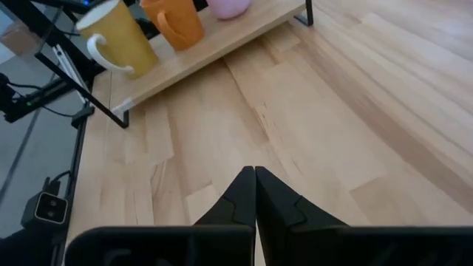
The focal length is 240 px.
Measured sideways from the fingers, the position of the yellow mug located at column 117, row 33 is 20.6 cm left.
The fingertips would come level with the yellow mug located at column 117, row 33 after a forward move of 33.8 cm.
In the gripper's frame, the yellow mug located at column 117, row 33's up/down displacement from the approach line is 7.5 cm up.
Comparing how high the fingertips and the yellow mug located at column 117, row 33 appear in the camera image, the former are lower.
